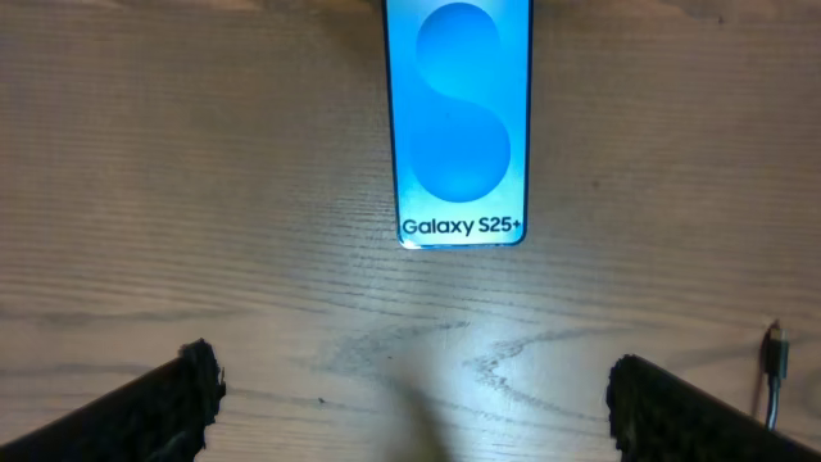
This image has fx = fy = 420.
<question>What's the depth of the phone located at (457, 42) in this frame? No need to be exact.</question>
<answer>22 cm</answer>
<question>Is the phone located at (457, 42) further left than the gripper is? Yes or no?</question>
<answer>no</answer>
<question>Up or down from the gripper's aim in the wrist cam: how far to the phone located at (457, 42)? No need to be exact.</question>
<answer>7 cm up</answer>
